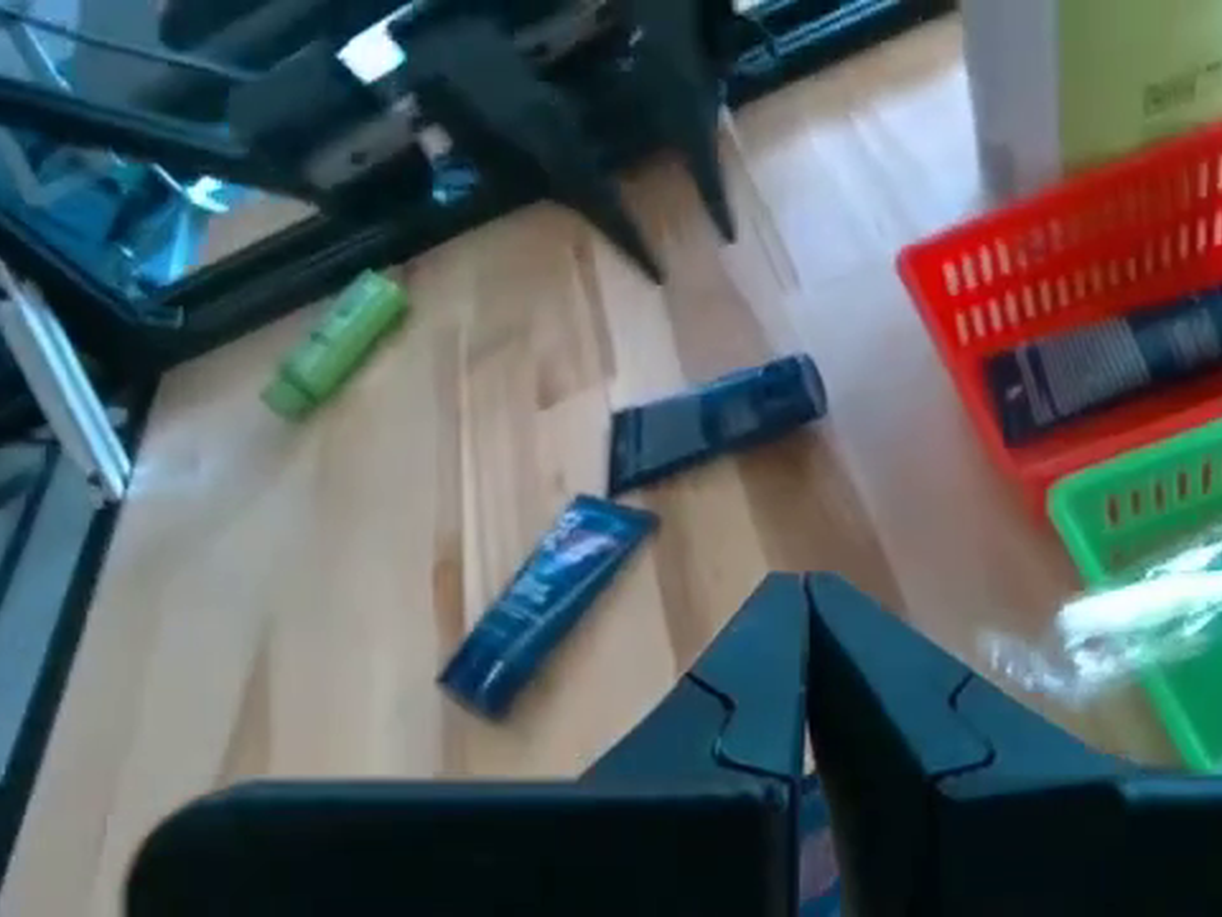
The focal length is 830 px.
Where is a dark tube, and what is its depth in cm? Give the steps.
Location: (1146, 345)
Opposite edges: (1126, 313), (1156, 392)
Apparent size = √((1156 - 1126)² + (392 - 313)²) = 85 px
True size ≈ 3.1 cm
Distance = focal length · true size / apparent size = 830 · 3.1 / 85 = 30.3 cm
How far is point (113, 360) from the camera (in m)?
0.522
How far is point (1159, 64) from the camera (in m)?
0.276
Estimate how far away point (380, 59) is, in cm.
22.6
